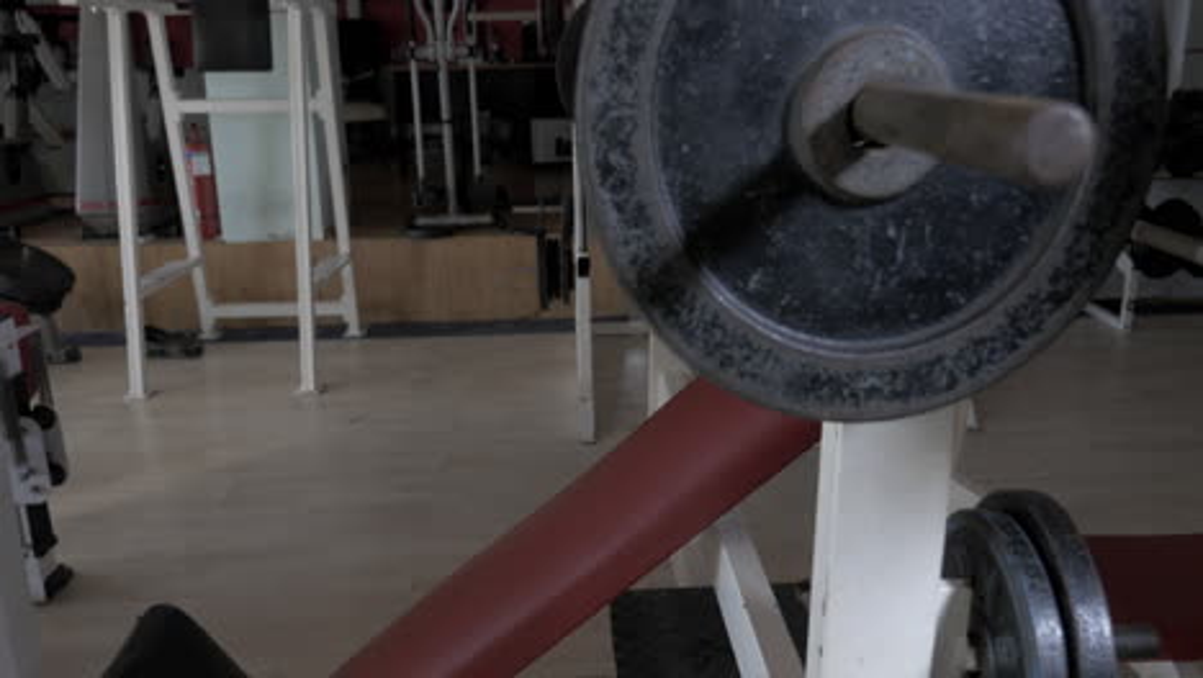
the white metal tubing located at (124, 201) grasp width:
5 centimeters
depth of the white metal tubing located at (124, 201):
484 centimeters
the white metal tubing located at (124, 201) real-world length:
130 centimeters
